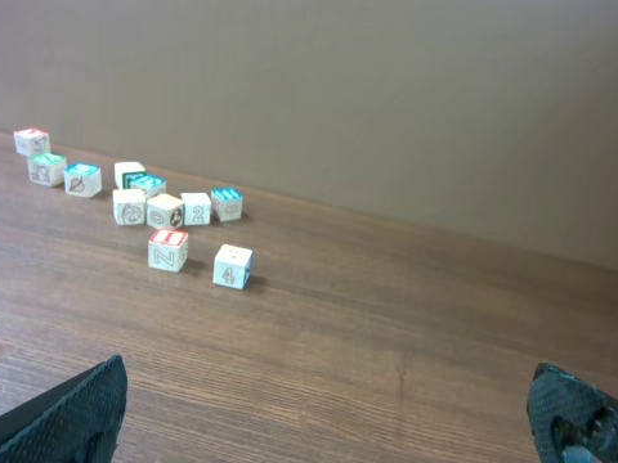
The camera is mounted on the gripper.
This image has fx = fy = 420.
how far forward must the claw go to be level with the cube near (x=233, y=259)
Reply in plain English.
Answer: 278 mm along the approach axis.
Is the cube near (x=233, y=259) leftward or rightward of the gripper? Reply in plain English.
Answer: My answer: left.
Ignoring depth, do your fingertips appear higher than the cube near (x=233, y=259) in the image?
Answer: No.
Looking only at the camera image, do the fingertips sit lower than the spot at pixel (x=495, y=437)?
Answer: No.
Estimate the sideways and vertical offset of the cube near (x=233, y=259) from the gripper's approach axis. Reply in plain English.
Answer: You'd move 92 mm to the left and 119 mm down.
